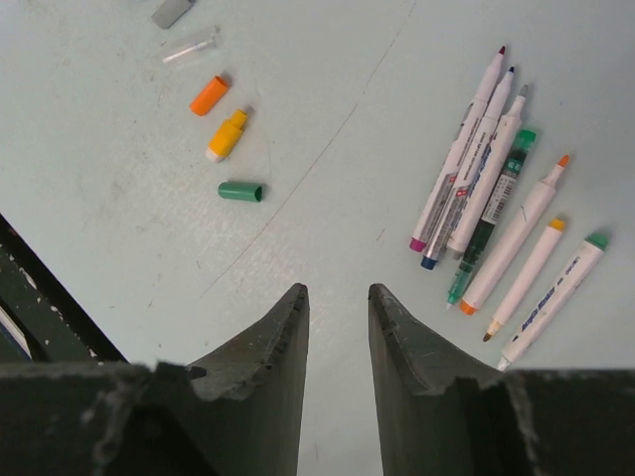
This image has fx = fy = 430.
How far ahead, along the approach direction, is the small green pen cap at [245, 191] from the gripper fingers (inches)? Format: JSON
=> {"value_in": 5.6}
how far is the white pen at [478, 150] in front of gripper along the direction its pointing
(Unit: inches) Format: JSON
=> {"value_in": 5.0}
Camera view: the small green pen cap at [245, 191] left or right of the gripper? Format: JSON
=> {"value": "left"}
What direction, left or right, puts the gripper in line with the white pen at [478, 150]? Format: JSON
=> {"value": "right"}
